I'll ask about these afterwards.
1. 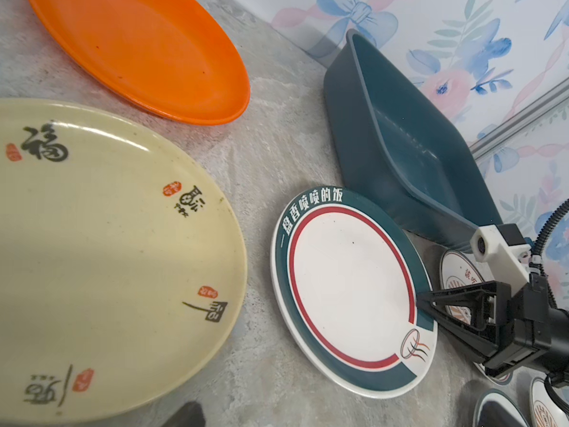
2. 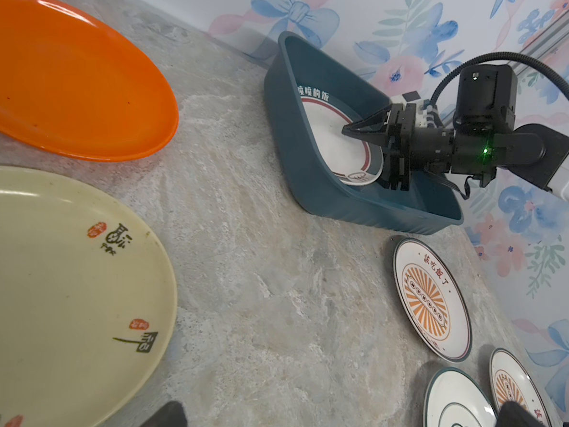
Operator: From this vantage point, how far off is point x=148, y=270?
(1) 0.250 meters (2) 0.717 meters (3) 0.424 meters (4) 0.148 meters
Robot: 1
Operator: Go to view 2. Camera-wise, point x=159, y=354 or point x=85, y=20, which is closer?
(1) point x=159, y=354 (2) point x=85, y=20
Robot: 1
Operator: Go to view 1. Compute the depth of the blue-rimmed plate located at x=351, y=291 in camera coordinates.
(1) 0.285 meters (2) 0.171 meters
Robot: 1
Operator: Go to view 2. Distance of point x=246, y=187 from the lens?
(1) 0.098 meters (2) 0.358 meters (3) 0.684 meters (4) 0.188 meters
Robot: 2
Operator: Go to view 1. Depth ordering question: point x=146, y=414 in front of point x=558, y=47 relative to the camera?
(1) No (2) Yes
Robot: 2
